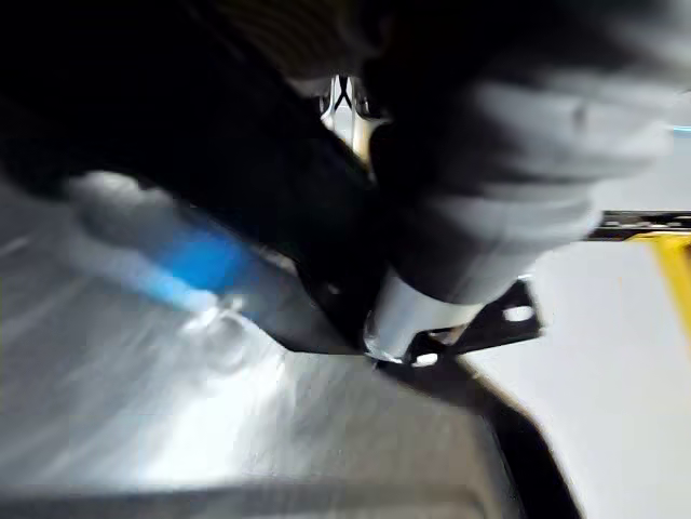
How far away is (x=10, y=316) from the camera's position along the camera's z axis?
141 mm

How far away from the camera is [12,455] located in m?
0.150

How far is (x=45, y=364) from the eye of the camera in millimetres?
148

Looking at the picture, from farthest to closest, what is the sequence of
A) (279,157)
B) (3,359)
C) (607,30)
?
1. (3,359)
2. (279,157)
3. (607,30)

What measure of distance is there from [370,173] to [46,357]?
17.1cm

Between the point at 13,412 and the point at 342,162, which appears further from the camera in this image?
the point at 13,412

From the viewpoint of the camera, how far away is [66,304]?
15.8 cm

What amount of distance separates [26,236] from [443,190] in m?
0.183

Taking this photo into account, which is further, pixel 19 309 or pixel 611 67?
pixel 19 309

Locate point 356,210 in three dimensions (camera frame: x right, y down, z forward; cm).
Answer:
(0.1, -1.9, 10.4)

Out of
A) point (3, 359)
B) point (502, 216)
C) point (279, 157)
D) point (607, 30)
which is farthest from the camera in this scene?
point (3, 359)

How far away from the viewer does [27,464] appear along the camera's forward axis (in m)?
0.166

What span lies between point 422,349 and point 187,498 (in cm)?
14.4

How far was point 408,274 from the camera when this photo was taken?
3.42 inches

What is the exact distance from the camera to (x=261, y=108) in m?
0.081

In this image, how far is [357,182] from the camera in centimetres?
9.6

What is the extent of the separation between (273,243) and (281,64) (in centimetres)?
5.6

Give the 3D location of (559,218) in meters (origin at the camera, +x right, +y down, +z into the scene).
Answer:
(0.038, -0.009, 0.060)

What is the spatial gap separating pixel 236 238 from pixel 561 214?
0.116 metres

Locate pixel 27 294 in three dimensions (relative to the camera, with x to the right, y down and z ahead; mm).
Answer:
(-145, 12, 144)

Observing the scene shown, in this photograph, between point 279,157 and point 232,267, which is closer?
point 279,157

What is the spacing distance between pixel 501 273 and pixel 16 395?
202 mm

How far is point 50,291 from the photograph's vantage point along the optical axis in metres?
0.150
